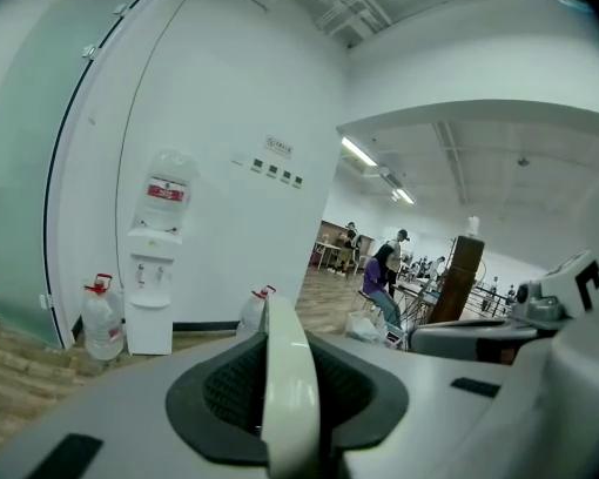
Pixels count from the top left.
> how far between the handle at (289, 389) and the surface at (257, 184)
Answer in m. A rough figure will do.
1.3 meters
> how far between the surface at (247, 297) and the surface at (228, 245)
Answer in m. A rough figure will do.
0.5 meters
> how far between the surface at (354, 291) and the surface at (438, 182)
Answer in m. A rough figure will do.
3.7 meters
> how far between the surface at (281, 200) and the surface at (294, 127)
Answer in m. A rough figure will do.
0.6 meters
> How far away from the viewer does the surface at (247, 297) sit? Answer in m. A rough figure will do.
1.4 meters
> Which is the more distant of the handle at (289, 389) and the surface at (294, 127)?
the surface at (294, 127)
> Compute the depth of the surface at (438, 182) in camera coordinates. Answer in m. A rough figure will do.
4.1 meters
